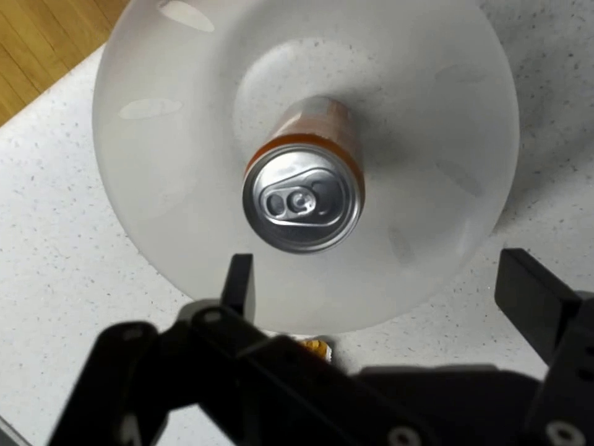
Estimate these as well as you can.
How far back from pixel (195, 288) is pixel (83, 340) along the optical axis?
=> Around 0.112 m.
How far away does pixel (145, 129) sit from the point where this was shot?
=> Around 0.259 m.
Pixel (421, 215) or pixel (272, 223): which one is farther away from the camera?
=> Pixel (421, 215).
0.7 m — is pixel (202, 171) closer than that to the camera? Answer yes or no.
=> Yes.
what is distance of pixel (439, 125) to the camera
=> Around 0.284 m.
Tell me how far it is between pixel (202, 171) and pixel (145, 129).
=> Around 0.048 m.
